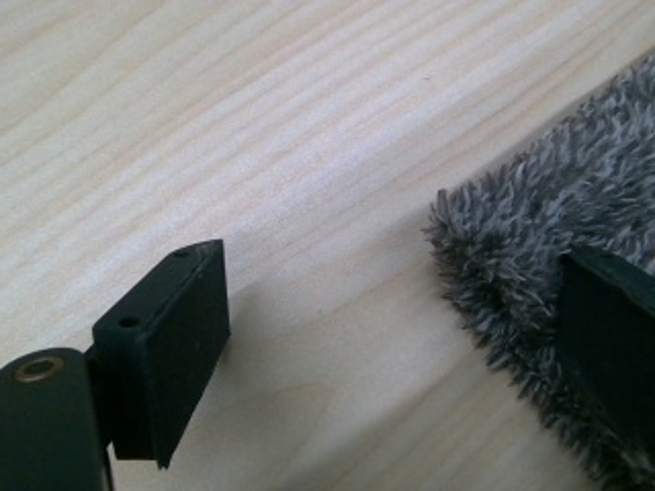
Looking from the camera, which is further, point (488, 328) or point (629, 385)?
point (488, 328)

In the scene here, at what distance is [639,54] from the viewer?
128 millimetres

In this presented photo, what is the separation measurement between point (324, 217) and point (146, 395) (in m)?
0.064

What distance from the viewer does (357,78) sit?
12.9 cm

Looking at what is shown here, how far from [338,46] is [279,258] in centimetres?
6.8

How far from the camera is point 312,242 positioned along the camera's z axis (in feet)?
0.372

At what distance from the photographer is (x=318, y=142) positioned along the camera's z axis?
123 mm

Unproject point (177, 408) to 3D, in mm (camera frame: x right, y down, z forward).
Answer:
(-24, 26, 71)

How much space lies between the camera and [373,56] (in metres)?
0.131

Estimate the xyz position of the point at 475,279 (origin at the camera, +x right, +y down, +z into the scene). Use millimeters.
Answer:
(33, 7, 97)

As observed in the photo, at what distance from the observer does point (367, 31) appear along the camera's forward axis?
0.441 ft

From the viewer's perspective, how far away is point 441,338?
0.342ft

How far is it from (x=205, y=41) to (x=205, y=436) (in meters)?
0.111

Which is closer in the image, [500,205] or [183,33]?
[500,205]

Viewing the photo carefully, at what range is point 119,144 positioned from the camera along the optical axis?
0.412 feet

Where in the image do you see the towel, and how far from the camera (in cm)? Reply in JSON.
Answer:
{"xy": [651, 172], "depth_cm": 9.6}

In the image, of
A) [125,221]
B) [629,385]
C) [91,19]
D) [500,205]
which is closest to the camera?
[629,385]

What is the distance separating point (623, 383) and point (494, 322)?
3.2 cm
